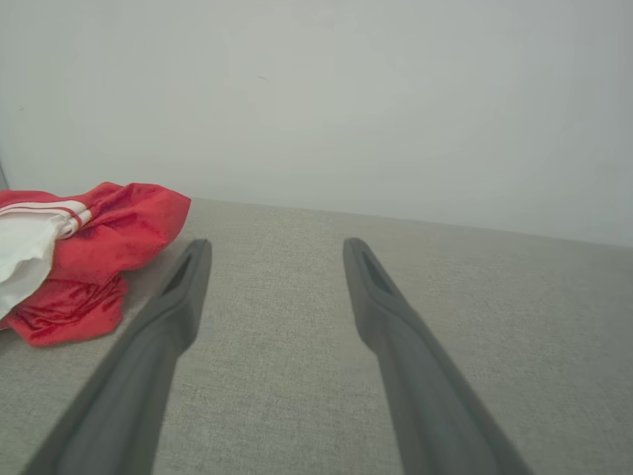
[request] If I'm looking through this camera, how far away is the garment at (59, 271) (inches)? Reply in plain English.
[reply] Close to 8.7 inches.
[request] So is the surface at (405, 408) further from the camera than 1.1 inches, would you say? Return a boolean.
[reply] True
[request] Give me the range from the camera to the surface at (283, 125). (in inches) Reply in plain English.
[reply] It's roughly 24.1 inches from the lens.
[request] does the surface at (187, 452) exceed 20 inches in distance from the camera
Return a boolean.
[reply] False
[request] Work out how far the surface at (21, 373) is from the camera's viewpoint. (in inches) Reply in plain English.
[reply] I'd say 8.3 inches.
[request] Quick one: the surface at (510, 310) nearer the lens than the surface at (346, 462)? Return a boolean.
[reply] False
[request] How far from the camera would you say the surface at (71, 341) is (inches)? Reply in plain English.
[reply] It's 9.3 inches away.
